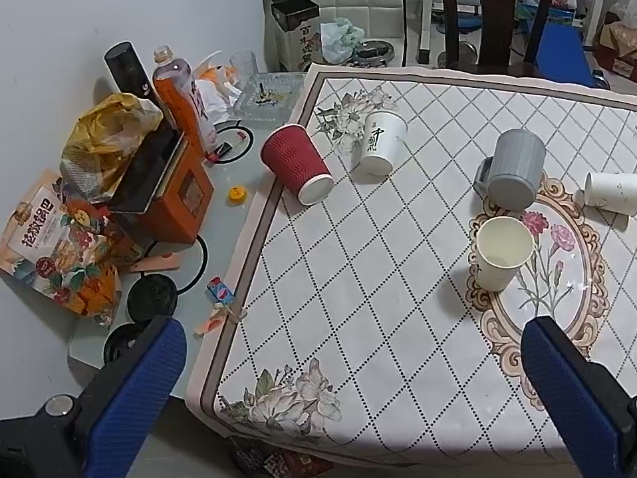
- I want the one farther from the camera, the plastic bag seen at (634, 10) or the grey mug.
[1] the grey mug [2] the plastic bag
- [2] the plastic bag
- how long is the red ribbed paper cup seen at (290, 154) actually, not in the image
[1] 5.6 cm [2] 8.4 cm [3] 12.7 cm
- [3] 12.7 cm
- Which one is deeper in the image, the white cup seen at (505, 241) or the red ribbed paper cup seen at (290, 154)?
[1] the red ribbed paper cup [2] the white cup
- [1] the red ribbed paper cup
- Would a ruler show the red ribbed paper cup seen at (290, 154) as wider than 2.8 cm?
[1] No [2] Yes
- [2] Yes
